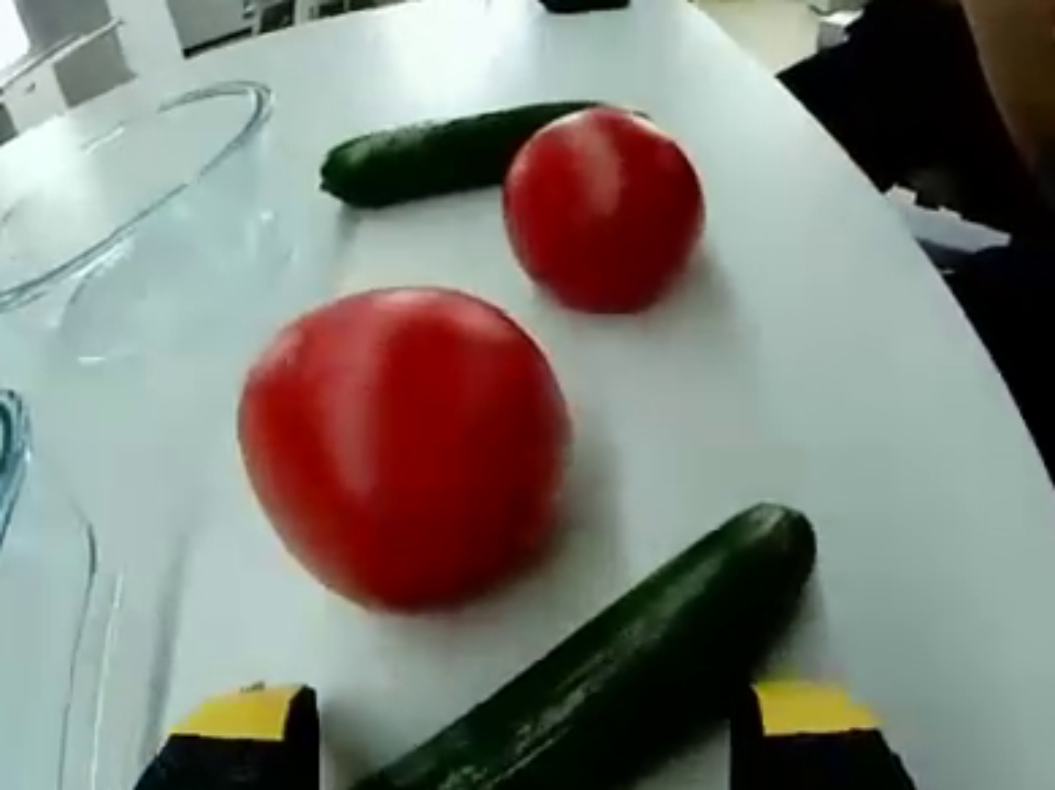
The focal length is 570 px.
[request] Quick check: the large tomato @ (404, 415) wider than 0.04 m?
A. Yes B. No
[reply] A
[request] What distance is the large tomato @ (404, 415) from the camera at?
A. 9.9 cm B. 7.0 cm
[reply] A
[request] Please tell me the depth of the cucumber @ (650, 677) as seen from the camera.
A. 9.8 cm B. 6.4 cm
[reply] A
